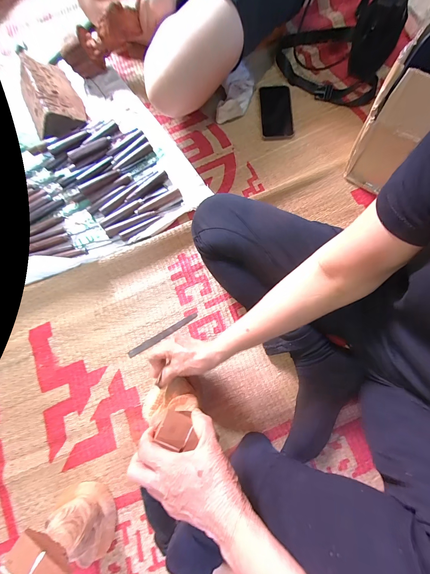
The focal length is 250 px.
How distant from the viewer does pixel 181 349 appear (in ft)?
1.283

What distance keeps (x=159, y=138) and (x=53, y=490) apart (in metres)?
0.766

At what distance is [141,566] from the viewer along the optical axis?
1.343 ft

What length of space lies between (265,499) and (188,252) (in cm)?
43.4

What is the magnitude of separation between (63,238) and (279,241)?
470 mm

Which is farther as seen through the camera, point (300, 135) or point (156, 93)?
point (300, 135)

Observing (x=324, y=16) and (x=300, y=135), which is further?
(x=324, y=16)

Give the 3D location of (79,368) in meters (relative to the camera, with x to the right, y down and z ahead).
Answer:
(-0.276, 0.165, 0.501)

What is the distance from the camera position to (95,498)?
42.7 cm

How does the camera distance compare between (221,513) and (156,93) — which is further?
(156,93)

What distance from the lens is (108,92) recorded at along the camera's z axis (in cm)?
63.2

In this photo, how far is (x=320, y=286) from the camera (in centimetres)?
31.6

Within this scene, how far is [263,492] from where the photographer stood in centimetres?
30.5

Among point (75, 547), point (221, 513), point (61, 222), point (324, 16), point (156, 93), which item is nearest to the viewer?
point (221, 513)

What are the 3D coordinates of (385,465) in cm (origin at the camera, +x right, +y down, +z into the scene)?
(17.0, 17.7, 24.5)

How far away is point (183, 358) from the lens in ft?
1.261

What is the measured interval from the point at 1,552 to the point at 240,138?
3.107 feet

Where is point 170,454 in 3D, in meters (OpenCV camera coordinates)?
(-0.051, 0.193, 0.284)

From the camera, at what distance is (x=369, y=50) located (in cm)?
56.4

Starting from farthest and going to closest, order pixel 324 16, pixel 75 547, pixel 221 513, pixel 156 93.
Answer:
pixel 324 16
pixel 156 93
pixel 75 547
pixel 221 513

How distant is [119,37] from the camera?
56.3cm

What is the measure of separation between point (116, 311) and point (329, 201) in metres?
0.532

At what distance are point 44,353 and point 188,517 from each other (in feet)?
1.380
